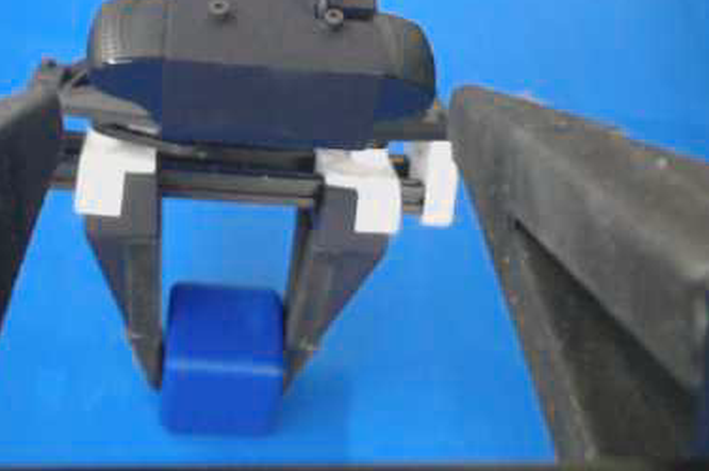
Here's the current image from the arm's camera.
Q: Estimate the block located at (223, 360)'s real width, not how big it looks in the image. A rough figure will do. Spell it out.
A: four centimetres
Q: Depth estimate for the block located at (223, 360), please. A rough figure will do. Spell it out.
A: forty-one centimetres
